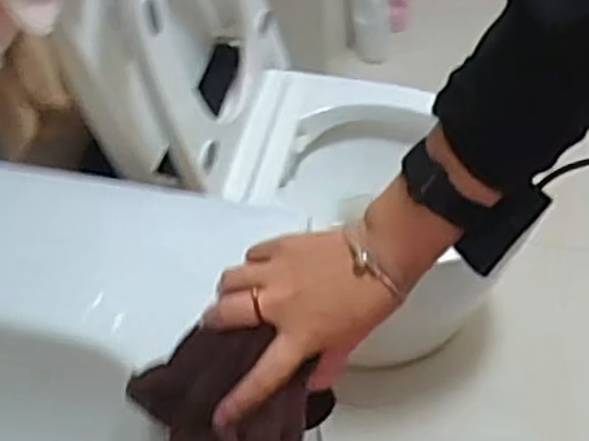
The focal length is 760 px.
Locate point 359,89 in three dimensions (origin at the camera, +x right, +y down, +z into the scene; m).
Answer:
(0.110, -0.225, 1.285)

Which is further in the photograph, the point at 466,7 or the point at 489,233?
the point at 466,7

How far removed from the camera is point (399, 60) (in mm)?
1998

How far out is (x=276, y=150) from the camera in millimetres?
1220

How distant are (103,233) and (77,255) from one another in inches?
1.28

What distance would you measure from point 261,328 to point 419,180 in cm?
13.8

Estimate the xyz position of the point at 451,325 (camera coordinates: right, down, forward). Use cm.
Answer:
(26.6, 17.2, 134.5)

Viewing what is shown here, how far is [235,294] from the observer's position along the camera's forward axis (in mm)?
510

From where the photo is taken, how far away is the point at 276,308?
19.88 inches

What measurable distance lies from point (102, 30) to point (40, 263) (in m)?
0.350

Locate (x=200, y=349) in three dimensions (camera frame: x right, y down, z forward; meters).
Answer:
(-0.062, 0.083, 0.522)

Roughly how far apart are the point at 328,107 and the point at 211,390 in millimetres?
829

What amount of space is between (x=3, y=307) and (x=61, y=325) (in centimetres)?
6.1

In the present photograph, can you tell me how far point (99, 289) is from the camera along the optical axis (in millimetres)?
792

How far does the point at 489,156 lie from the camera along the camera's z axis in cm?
48.3

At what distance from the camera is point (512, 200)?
0.492 meters

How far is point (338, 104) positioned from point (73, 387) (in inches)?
29.33

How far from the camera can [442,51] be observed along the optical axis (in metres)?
2.029

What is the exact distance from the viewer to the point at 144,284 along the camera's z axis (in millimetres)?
816
